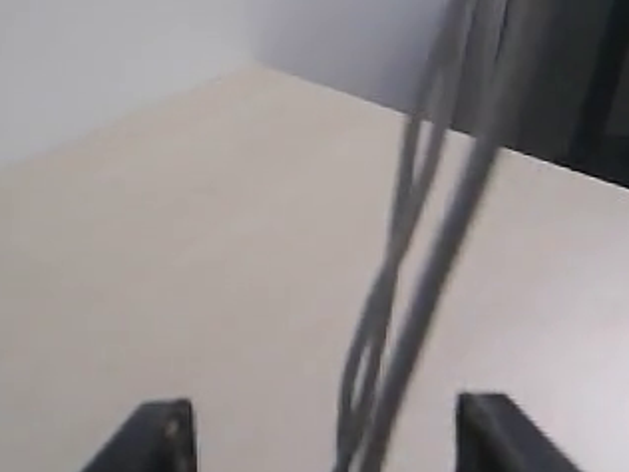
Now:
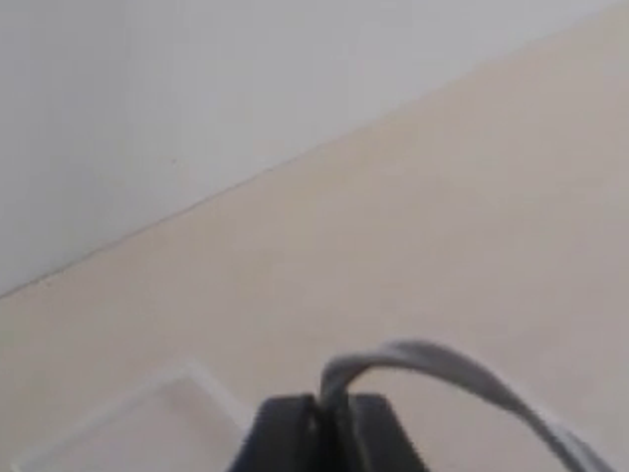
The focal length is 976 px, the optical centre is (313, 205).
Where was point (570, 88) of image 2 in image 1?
[150, 158]
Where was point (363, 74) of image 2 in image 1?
out of view
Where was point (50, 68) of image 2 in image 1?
out of view
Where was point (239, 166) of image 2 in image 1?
out of view
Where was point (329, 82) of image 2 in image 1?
out of view
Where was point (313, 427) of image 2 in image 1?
on the gripper
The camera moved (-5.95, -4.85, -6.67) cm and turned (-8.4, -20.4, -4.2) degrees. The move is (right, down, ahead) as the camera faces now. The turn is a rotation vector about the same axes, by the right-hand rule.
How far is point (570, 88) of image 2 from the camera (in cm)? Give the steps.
Match in image 1: (150, 158)
Lens distortion: small
With the camera's turn undone = (150, 158) rotated by (8.4, 20.4, 4.2) degrees = (511, 11)
Shift in y = 11 − 88 = -77 px
Pixels from centre = 11 − 205 = -194 px
Depth = (focal length × move down − pixels from centre × move ahead) / shift = (976 × (-4.85) − (-194) × (-6.67)) / (-77) = (-4733.6 − 1293.98) / (-77) = -6027.58 / (-77) = 78.3 cm
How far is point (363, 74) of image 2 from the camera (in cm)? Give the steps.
Match in image 1: out of view, so can't triangulate
Depth by eye ≈ 71.4 cm
